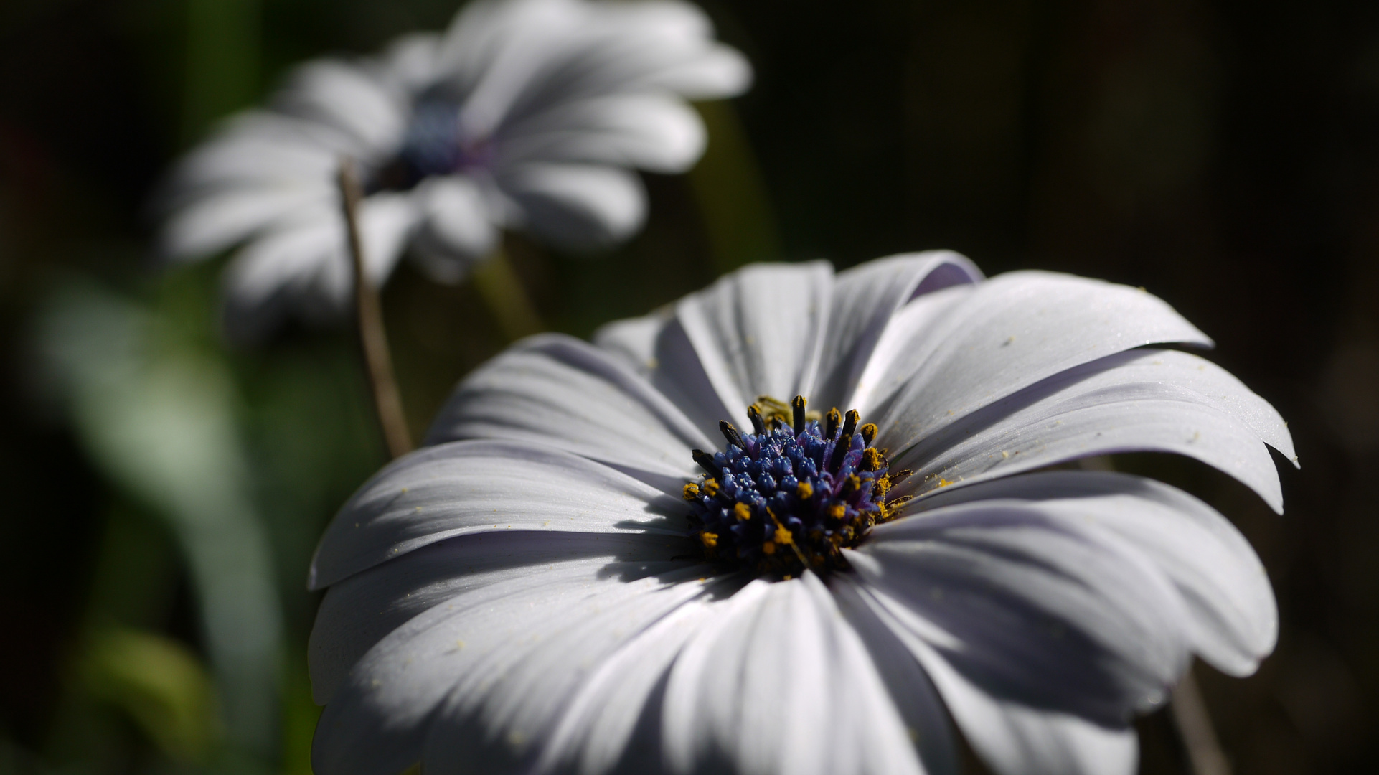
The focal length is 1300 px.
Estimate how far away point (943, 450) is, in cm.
8.7
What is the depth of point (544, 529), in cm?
8.4
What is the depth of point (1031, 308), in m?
0.087
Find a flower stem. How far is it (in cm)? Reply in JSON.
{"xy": [371, 324], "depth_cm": 9.9}
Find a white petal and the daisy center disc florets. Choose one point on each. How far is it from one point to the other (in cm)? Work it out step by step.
White petal: pixel (1096, 428), depth ≈ 7.7 cm
Daisy center disc florets: pixel (789, 490), depth ≈ 8.9 cm
Difference across the image ≈ 1.8 cm
Depth difference = 8.9 - 7.7 = 1.2 cm
Total distance = √(difference across the image² + depth difference²) = √(1.8² + 1.2²) = 2.2 cm
